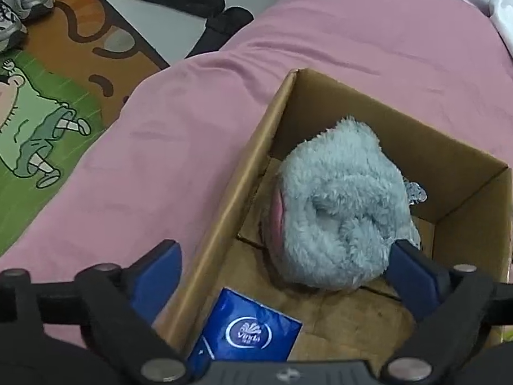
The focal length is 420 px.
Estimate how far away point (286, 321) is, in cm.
22.7
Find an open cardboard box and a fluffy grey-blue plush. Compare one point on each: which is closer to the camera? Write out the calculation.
Open cardboard box: pixel (400, 120), depth ~ 24.9 cm
Fluffy grey-blue plush: pixel (336, 215), depth ~ 22.5 cm
Comparison: 22.5 < 24.9
Answer: fluffy grey-blue plush
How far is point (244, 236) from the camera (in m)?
0.271
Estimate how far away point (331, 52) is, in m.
0.390
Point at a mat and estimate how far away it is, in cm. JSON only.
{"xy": [26, 119], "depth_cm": 75.1}
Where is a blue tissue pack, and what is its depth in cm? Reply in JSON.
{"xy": [246, 333], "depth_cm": 21.7}
